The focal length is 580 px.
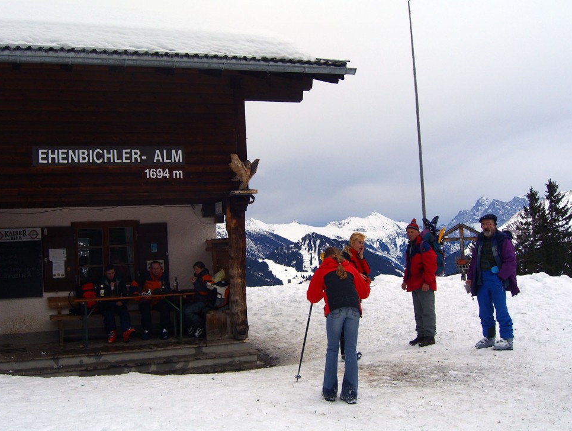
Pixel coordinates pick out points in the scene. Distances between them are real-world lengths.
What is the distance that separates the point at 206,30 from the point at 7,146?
3.69m

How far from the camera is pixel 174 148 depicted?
30.3 feet

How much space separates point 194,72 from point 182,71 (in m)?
0.19

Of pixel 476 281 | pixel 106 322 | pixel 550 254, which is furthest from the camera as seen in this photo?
pixel 550 254

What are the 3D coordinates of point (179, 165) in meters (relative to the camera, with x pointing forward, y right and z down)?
(9.27, -1.70, -0.80)

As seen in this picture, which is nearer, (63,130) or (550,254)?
(63,130)

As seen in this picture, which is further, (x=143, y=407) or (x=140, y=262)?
(x=140, y=262)

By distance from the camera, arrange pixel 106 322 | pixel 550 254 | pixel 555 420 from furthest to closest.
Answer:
1. pixel 550 254
2. pixel 106 322
3. pixel 555 420

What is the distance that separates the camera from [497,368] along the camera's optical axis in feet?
23.4

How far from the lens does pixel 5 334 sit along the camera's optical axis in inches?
409

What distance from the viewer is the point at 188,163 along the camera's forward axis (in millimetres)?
9316

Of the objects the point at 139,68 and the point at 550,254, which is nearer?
the point at 139,68

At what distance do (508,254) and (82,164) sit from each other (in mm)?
6337

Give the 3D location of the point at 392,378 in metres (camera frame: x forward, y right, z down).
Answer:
(7.02, 1.28, 1.96)

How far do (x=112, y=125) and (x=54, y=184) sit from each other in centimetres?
123

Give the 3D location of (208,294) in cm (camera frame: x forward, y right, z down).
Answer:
(1045, -140, 142)

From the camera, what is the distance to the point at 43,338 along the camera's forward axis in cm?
1056

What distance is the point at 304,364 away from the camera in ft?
28.2

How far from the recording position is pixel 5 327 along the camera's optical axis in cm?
1040

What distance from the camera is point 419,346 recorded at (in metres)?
9.04

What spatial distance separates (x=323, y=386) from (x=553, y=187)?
151 feet

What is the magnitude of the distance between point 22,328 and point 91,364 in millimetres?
2388

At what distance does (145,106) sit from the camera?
30.0 feet
